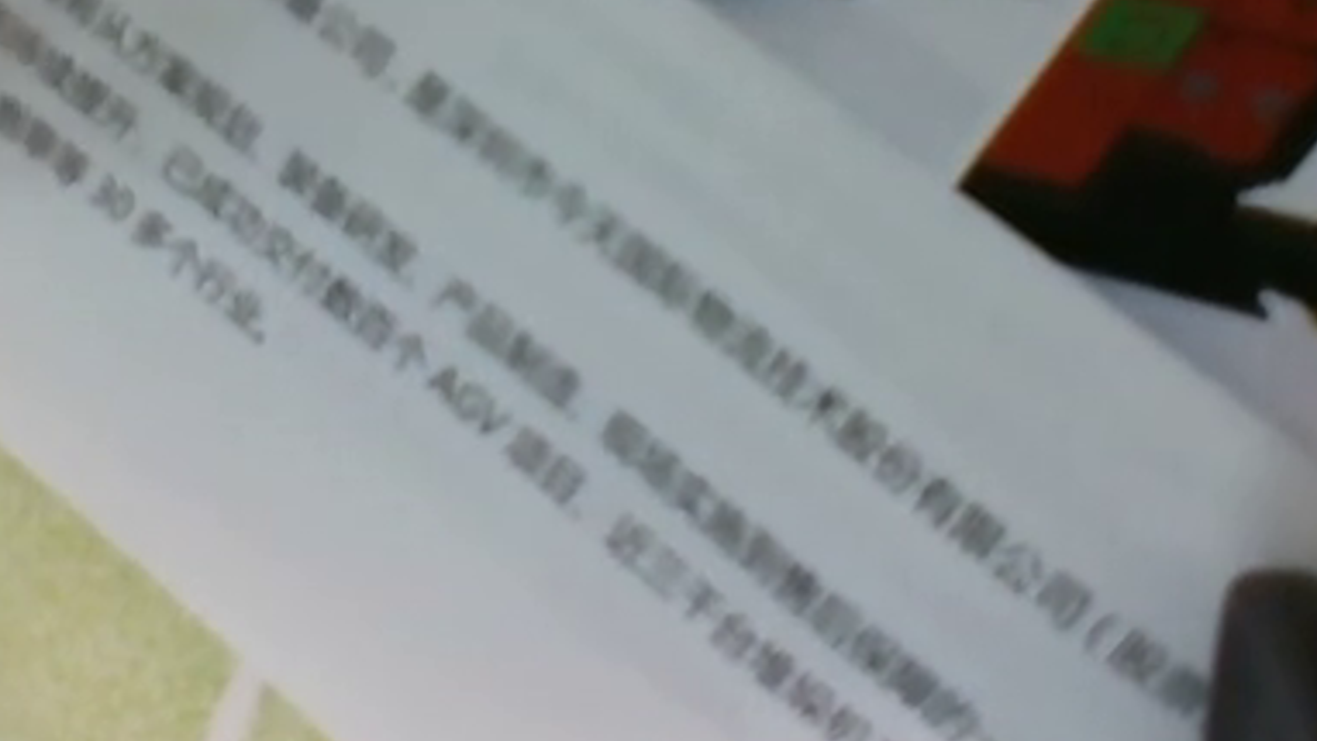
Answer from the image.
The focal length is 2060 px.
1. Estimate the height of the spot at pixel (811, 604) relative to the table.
0.0 cm.
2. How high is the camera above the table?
13.6 cm.
